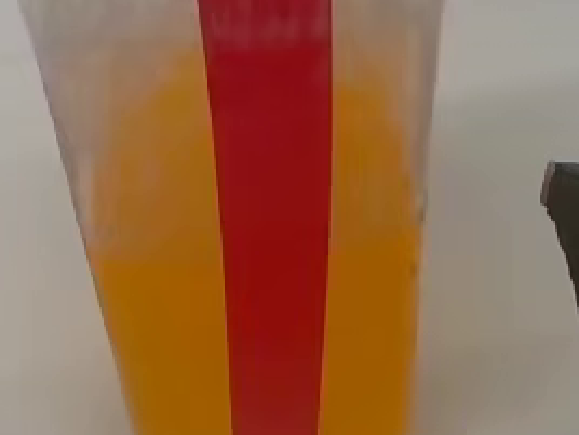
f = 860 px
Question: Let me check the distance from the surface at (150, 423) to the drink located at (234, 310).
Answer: Around 2.7 cm.

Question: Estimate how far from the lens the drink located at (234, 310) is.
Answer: About 10.8 cm from the camera.

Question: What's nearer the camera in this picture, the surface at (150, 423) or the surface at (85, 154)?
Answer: Closer: the surface at (85, 154)

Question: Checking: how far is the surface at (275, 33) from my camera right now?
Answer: Around 8.6 cm.

